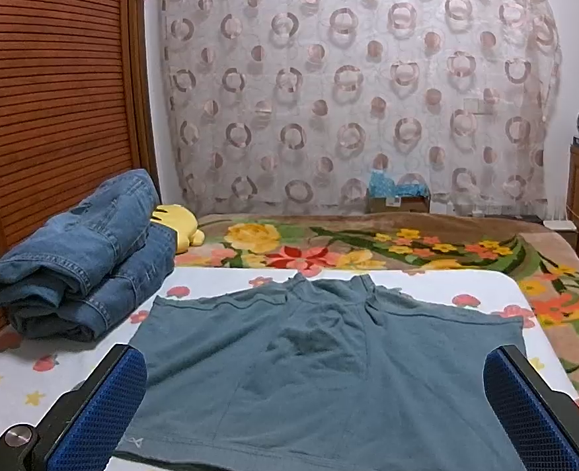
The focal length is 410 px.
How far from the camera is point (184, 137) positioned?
2.56m

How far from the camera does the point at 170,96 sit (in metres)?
2.50

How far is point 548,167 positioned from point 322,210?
132.0 centimetres

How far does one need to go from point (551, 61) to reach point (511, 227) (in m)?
1.11

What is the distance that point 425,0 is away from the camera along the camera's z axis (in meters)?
1.93

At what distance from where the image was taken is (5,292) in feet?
1.00

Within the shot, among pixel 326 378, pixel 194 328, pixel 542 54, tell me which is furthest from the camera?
pixel 542 54

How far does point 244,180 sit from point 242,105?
454mm

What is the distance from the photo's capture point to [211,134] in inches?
98.24

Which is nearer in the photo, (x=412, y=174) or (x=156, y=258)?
(x=156, y=258)

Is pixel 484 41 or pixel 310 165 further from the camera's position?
pixel 310 165

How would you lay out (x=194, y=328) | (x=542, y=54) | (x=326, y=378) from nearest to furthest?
(x=326, y=378) < (x=194, y=328) < (x=542, y=54)

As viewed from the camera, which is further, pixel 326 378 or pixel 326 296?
pixel 326 296

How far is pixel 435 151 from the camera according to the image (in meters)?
2.15

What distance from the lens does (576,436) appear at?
64 mm

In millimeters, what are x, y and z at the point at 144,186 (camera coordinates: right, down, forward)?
(-147, -50, 407)

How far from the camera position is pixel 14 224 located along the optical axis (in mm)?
1000

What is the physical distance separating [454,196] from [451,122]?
405 mm

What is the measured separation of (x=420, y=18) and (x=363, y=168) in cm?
90.7

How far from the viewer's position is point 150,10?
2211 millimetres

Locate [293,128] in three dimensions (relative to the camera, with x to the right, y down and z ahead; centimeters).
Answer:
(1.8, -60.9, 234.5)

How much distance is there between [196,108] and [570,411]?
261.6 centimetres

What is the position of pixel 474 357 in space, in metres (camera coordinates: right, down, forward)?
(0.141, 0.094, 0.292)
